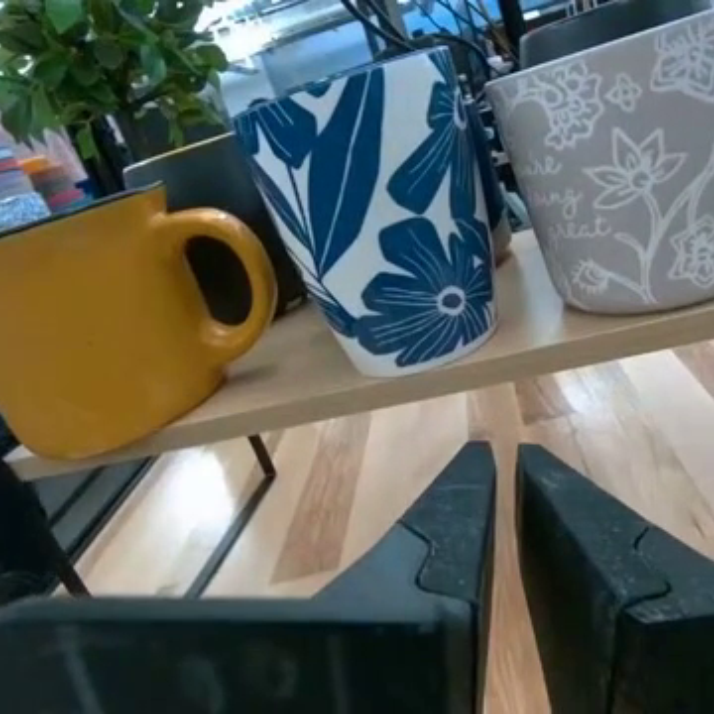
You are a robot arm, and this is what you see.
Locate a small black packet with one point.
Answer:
no small black packet visible
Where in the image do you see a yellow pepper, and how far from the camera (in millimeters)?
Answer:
yellow pepper not visible
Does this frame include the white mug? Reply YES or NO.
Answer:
YES
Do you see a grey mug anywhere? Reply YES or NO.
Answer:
YES
